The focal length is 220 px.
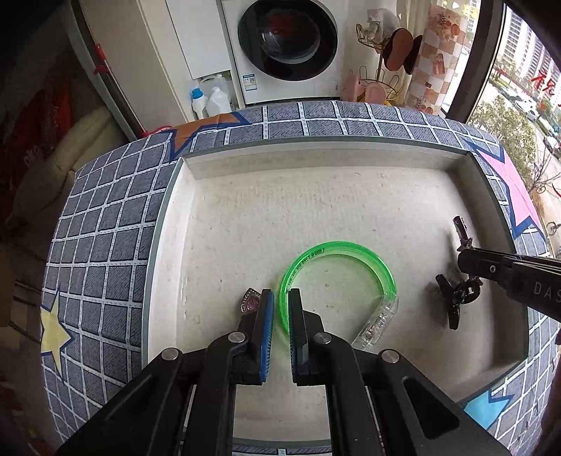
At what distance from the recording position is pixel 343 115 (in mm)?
218

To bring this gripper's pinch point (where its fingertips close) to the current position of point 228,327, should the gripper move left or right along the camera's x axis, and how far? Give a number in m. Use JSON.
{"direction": "left", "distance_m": 0.036}

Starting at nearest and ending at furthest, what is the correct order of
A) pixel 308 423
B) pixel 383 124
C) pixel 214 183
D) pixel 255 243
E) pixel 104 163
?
pixel 308 423 → pixel 255 243 → pixel 214 183 → pixel 383 124 → pixel 104 163

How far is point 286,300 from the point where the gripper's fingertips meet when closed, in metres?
0.004

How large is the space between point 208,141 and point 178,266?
14.7 cm

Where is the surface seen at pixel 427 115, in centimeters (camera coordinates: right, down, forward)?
(20.2, -17.2, 21.4)

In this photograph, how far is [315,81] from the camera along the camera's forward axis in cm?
98.2

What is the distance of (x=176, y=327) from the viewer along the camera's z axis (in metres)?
0.138

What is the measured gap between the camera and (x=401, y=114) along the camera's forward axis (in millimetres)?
216

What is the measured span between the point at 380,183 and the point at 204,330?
185mm

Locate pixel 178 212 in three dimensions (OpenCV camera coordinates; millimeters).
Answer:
(-86, -23, 164)

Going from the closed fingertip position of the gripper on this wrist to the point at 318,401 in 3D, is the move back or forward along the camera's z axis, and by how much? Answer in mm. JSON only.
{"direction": "back", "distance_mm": 20}

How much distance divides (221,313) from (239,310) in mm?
14

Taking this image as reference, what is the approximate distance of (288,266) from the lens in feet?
0.493

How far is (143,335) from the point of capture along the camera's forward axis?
0.108 metres

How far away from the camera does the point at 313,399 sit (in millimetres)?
112

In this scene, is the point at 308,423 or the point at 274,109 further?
the point at 274,109

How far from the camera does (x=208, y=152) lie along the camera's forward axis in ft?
0.551

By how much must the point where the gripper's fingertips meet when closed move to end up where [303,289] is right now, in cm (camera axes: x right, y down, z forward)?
(1.4, -0.2, 1.1)

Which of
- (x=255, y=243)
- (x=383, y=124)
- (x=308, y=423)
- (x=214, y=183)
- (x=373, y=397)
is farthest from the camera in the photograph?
(x=383, y=124)

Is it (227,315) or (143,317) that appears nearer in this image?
(143,317)

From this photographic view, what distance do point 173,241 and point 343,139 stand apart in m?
0.160

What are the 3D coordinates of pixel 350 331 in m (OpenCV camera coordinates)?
(0.044, 0.060, 0.127)

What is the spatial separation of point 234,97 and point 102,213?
1.201 metres

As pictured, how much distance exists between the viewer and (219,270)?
15.4 centimetres

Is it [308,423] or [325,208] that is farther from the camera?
[325,208]

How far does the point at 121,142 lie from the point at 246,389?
1.330 meters
